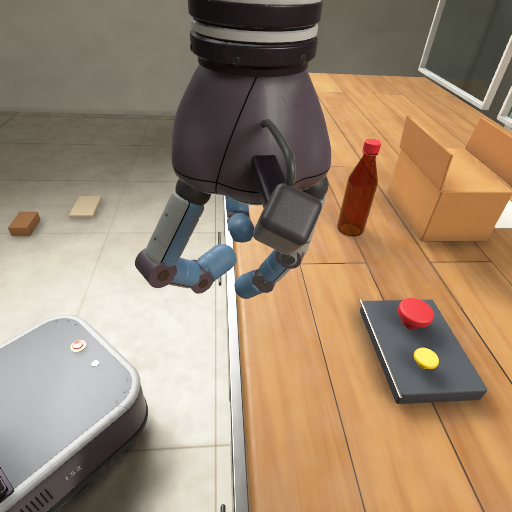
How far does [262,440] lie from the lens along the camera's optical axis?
48.7 centimetres

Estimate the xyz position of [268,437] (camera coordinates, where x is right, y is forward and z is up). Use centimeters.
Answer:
(1.6, 49.0, -23.7)

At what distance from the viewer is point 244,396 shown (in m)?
0.541

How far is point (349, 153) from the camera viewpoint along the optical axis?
3.951 feet

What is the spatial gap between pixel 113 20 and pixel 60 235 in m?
2.066

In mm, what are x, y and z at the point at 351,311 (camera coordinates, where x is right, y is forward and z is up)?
(171, 672, -99)

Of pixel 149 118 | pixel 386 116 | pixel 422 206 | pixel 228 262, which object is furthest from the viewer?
pixel 149 118

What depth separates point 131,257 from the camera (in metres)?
1.959

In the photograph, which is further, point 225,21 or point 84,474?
point 84,474

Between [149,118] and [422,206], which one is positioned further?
[149,118]

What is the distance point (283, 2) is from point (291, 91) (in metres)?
0.035

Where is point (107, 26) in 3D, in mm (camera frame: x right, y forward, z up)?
(-1220, 3088, 1885)

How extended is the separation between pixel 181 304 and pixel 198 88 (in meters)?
1.608

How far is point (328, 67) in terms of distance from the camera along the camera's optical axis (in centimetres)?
342.8

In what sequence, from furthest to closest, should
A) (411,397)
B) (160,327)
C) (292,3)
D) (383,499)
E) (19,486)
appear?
(160,327)
(19,486)
(411,397)
(383,499)
(292,3)

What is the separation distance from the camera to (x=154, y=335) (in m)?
1.580

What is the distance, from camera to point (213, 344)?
156.2 centimetres

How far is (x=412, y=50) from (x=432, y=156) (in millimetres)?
3263

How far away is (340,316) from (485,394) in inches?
9.42

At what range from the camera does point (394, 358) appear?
0.564 meters

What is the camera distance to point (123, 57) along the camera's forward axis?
10.632 feet

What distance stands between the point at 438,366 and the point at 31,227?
7.031ft

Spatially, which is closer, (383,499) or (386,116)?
(383,499)
